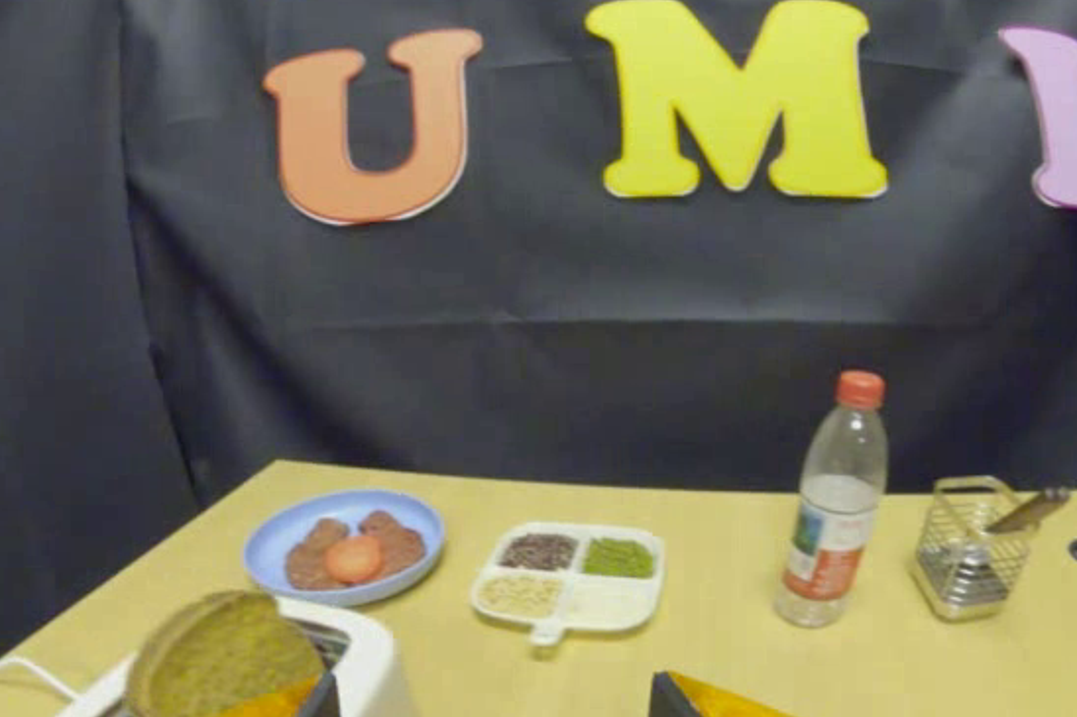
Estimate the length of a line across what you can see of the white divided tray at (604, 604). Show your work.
Physical span ≈ 16.4 cm
Edge pixels: (472, 586), (661, 586)
Span in the image = 661 - 472 = 189 px
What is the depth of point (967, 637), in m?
0.398
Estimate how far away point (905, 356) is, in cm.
69.4
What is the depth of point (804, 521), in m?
0.444
